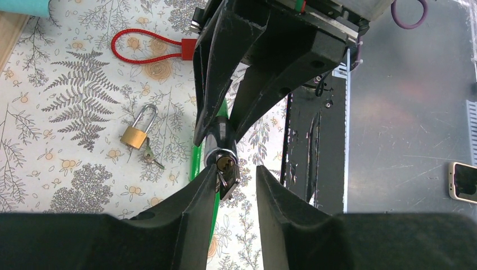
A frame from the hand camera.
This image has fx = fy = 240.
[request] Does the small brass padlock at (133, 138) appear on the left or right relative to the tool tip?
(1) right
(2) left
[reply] 2
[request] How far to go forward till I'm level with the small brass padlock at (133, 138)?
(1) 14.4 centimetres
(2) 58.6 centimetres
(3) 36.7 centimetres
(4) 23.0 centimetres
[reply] 1
